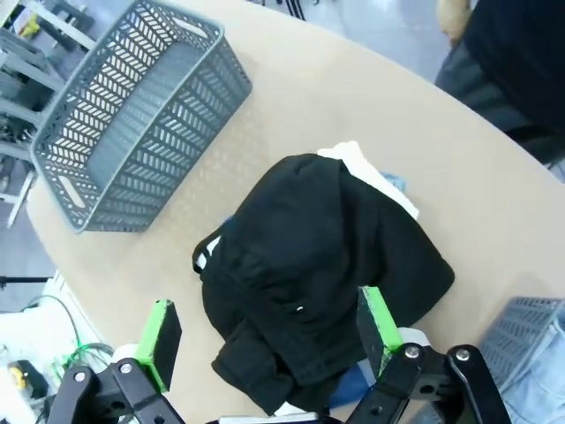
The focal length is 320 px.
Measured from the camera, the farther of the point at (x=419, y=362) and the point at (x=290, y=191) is the point at (x=290, y=191).
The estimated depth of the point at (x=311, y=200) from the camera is 26.2cm.
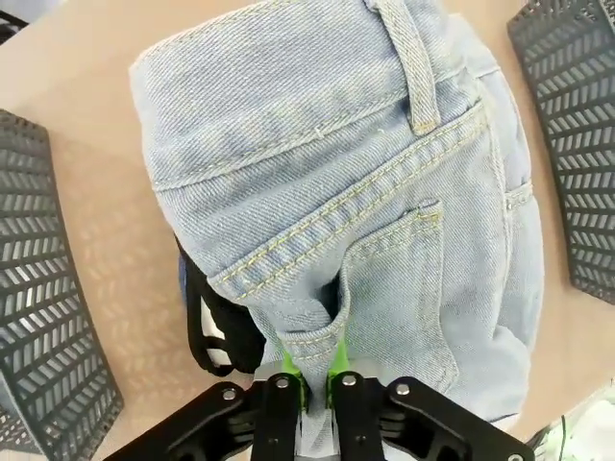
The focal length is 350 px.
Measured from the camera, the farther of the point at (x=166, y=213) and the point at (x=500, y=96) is the point at (x=500, y=96).
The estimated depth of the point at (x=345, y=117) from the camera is 10.1cm.
